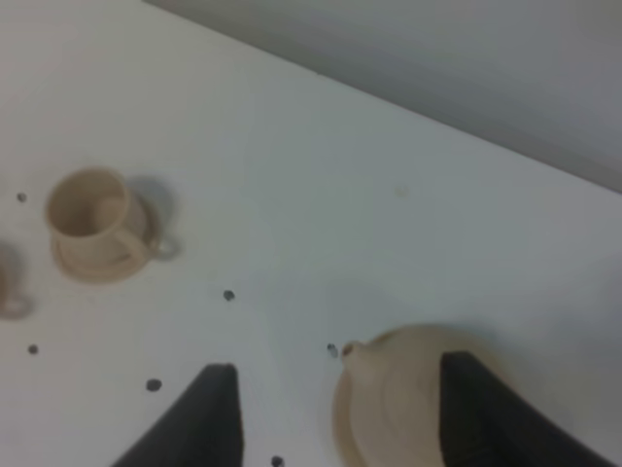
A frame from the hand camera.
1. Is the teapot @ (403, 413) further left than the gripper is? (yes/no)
No.
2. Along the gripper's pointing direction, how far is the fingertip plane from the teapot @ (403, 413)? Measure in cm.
12.7 cm.
